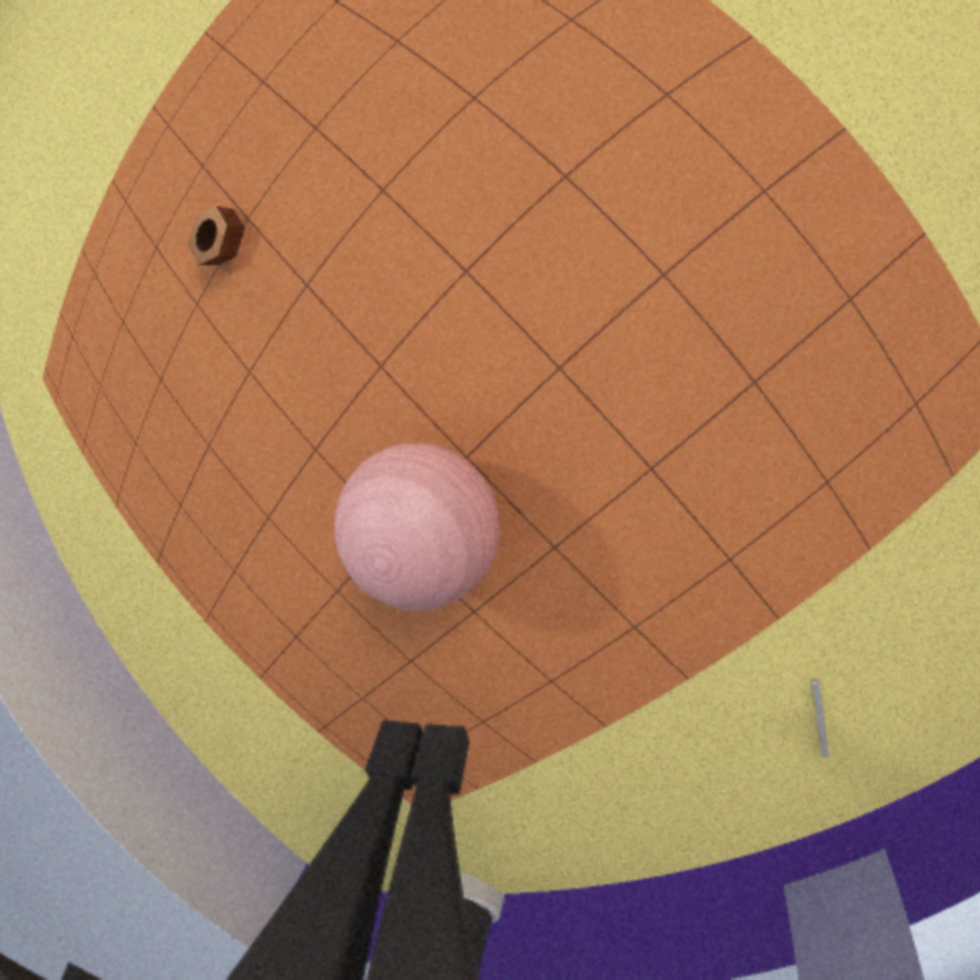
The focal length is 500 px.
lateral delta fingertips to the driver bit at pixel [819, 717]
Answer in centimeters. right 17.0cm
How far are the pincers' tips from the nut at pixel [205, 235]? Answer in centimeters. 24.0cm
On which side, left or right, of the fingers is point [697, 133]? right
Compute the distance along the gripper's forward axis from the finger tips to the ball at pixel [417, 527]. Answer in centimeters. 6.0cm
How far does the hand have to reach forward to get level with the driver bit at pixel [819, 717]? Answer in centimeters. 8.3cm
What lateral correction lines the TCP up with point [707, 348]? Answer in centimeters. right 8.6cm
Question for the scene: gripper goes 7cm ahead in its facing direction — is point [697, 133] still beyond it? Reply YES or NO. YES
